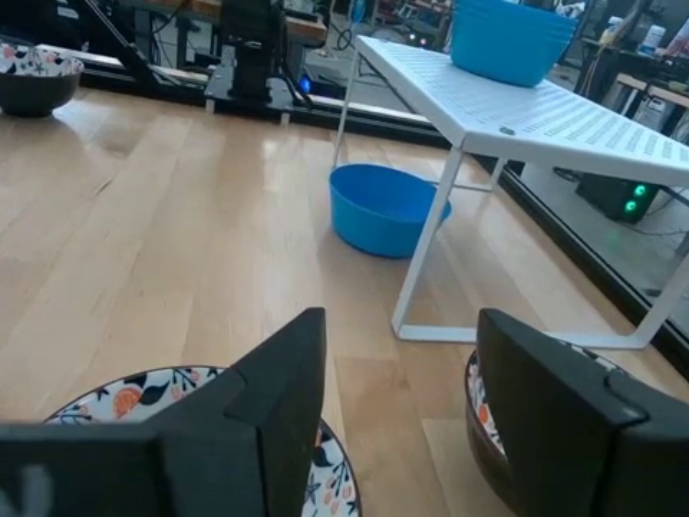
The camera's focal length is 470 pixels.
- distance from camera to the point at (6,338): 10.5 inches
- depth reading for the point at (669,234): 104.2 inches
- depth at the point at (582,252): 20.3 inches
- measured depth of the point at (554,318): 16.2 inches
- the point at (580,207) observed depth: 107.8 inches
- the point at (467,22) depth (from camera): 17.8 inches
